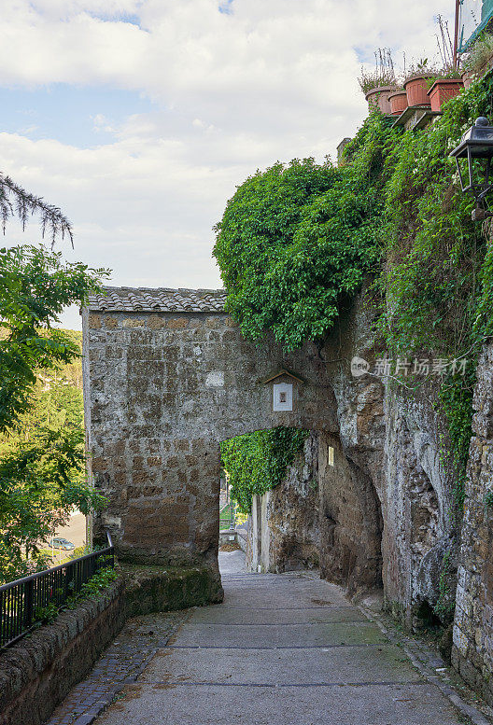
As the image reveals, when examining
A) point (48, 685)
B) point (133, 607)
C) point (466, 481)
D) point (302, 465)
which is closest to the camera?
point (48, 685)

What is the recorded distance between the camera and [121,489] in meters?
8.79

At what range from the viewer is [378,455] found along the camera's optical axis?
27.9ft

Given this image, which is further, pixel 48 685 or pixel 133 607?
pixel 133 607

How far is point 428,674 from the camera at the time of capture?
17.5ft

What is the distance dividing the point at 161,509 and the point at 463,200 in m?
6.23

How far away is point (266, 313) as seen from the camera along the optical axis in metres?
8.40

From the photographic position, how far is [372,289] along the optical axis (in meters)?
8.16

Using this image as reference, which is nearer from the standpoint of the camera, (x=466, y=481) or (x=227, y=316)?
(x=466, y=481)

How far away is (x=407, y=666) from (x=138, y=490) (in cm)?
469

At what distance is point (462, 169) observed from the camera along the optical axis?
204 inches

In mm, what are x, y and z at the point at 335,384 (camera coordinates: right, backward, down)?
(1421, -9170, 358)

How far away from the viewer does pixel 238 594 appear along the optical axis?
1025cm

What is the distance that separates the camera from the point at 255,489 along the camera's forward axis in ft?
50.5

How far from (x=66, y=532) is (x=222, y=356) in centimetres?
2739

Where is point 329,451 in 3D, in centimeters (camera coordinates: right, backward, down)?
(163, -1134, 175)

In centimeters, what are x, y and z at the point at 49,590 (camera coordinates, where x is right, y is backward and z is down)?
(-169, -494, 196)

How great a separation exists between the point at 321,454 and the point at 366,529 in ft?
9.20

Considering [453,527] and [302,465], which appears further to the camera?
[302,465]

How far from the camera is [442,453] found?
6.06 metres

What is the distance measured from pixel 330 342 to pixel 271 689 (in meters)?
5.45

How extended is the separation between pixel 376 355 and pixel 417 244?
234 cm

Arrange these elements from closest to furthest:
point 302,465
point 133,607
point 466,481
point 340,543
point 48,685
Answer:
point 48,685, point 466,481, point 133,607, point 340,543, point 302,465
